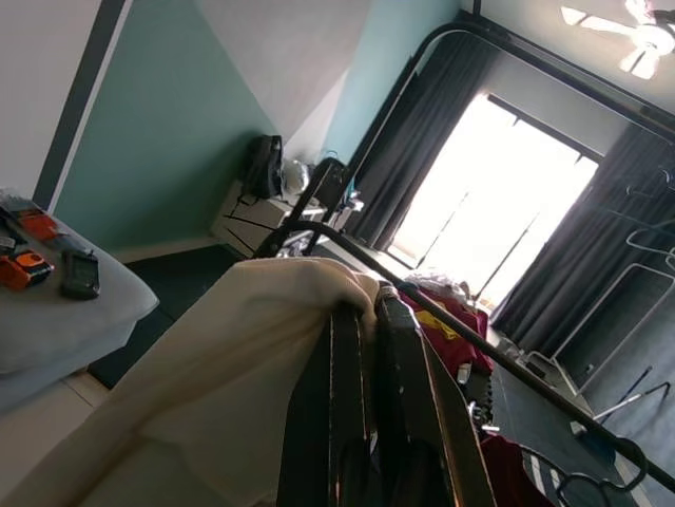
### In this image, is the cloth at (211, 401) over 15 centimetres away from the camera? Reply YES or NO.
NO

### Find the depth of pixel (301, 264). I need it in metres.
about 0.108 metres

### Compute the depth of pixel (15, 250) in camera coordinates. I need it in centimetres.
about 97.5 centimetres

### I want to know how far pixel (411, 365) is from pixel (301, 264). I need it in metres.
about 0.042 metres

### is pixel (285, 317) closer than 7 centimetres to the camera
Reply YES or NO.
NO

